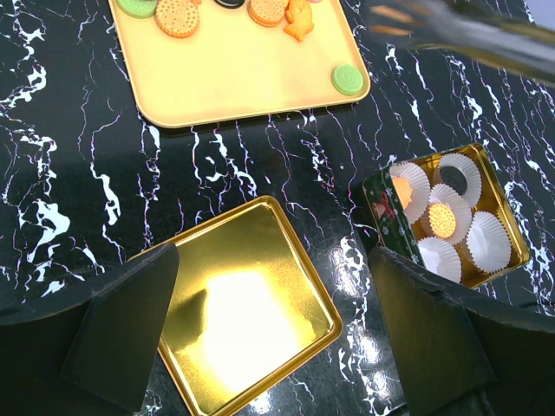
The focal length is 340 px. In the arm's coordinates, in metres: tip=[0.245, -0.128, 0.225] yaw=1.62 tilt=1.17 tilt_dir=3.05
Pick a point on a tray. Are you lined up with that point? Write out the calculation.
Tray: at (239, 68)
Where the gripper would land, going straight down: (209, 285)
Gap right in the picture ≈ 0.018 m
Gap up in the picture ≈ 0.262 m
Picture right, in the arm's axes = (cos(yaw), sin(yaw)) = (cos(1.62), sin(1.62)) = (-0.049, 0.999)
Picture up, in the arm's axes = (-sin(yaw), cos(yaw)) = (-0.999, -0.049)
Move = gap right × picture right + gap up × picture up = 0.018 × (-0.049, 0.999) + 0.262 × (-0.999, -0.049) = (-0.263, 0.005) m
New position = tip + move = (0.245, -0.128) + (-0.263, 0.005) = (-0.018, -0.123) m
Length of the move = √((-0.263)² + 0.005²) = 0.263 m
Lined up (within 0.02 m)? 0.263 ≥ 0.02, so no
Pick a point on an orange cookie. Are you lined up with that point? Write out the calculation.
Orange cookie: at (176, 15)
Where the gripper would land, going straight down: (209, 285)
Gap right in the picture ≈ -0.062 m
Gap up in the picture ≈ 0.307 m
Picture right, in the arm's axes = (cos(yaw), sin(yaw)) = (cos(1.62), sin(1.62)) = (-0.049, 0.999)
Picture up, in the arm's axes = (-sin(yaw), cos(yaw)) = (-0.999, -0.049)
Move = gap right × picture right + gap up × picture up = -0.062 × (-0.049, 0.999) + 0.307 × (-0.999, -0.049) = (-0.304, -0.077) m
New position = tip + move = (0.245, -0.128) + (-0.304, -0.077) = (-0.059, -0.205) m
Length of the move = √((-0.304)² + (-0.077)²) = 0.314 m
Lined up (within 0.02 m)? 0.314 ≥ 0.02, so no
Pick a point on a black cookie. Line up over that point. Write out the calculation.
Black cookie: at (452, 177)
Where the gripper would land, going straight down: (209, 285)
Gap right in the picture ≈ 0.315 m
Gap up in the picture ≈ 0.154 m
Picture right, in the arm's axes = (cos(yaw), sin(yaw)) = (cos(1.62), sin(1.62)) = (-0.049, 0.999)
Picture up, in the arm's axes = (-sin(yaw), cos(yaw)) = (-0.999, -0.049)
Move = gap right × picture right + gap up × picture up = 0.315 × (-0.049, 0.999) + 0.154 × (-0.999, -0.049) = (-0.169, 0.307) m
New position = tip + move = (0.245, -0.128) + (-0.169, 0.307) = (0.076, 0.179) m
Length of the move = √((-0.169)² + 0.307²) = 0.350 m
Lined up before moving (within 0.02 m)? 0.350 ≥ 0.02, so no
